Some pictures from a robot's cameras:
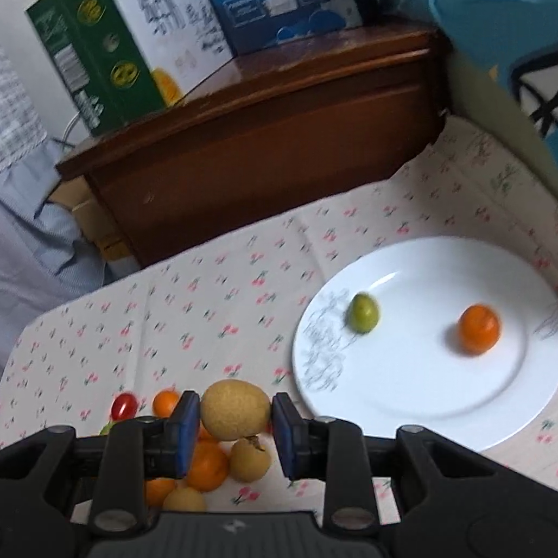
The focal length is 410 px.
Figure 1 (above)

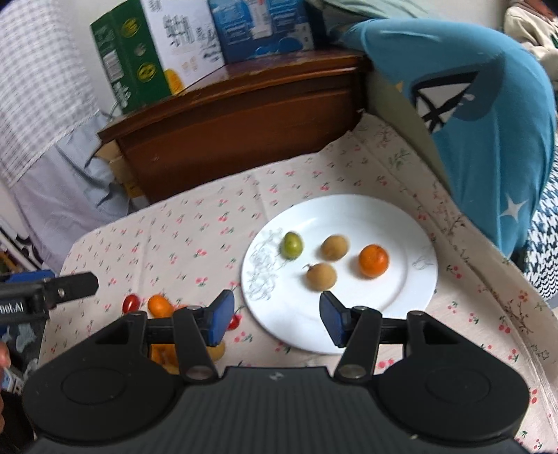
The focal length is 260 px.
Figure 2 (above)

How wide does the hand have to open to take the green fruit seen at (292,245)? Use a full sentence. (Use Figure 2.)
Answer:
The real-world width of the green fruit seen at (292,245) is close to 26 millimeters.
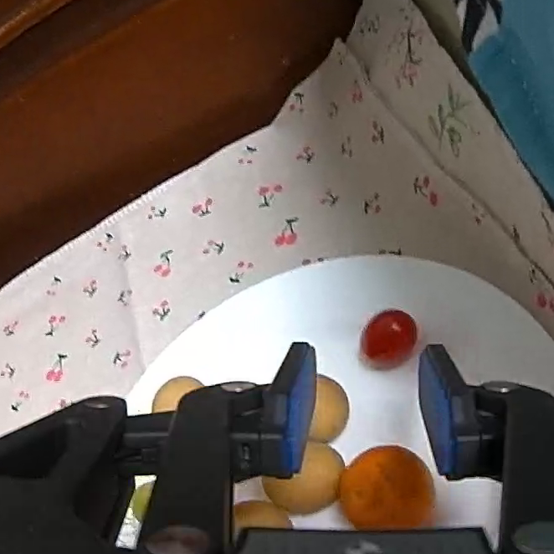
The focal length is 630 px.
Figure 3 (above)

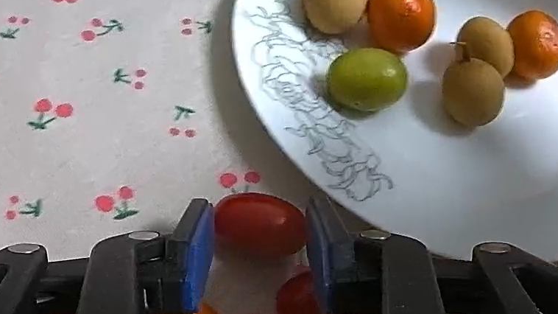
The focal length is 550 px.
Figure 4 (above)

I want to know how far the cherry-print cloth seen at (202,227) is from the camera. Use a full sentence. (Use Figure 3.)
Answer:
The camera is separated from the cherry-print cloth seen at (202,227) by 344 millimeters.
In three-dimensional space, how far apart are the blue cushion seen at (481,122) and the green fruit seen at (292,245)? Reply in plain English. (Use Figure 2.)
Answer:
Straight-line distance, the blue cushion seen at (481,122) to the green fruit seen at (292,245): 215 millimeters.
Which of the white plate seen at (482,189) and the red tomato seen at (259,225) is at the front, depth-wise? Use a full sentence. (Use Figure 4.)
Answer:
Measured from the camera, the closer of the white plate seen at (482,189) and the red tomato seen at (259,225) is the red tomato.
